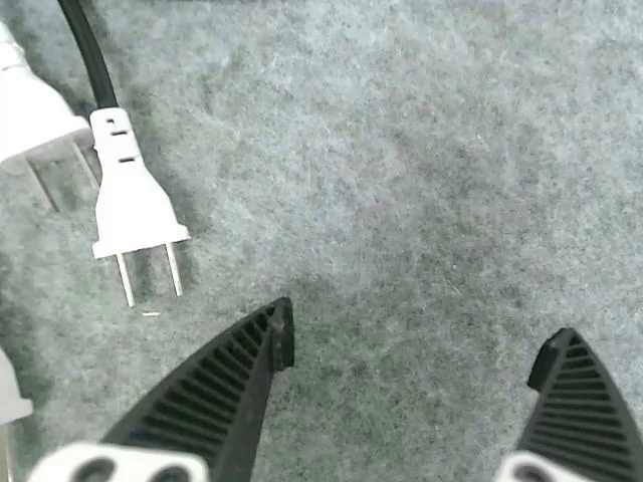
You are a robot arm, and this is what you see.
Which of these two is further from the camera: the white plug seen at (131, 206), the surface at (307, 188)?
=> the surface at (307, 188)
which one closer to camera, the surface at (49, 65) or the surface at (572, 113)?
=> the surface at (49, 65)
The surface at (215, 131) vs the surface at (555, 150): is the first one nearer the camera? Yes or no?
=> yes
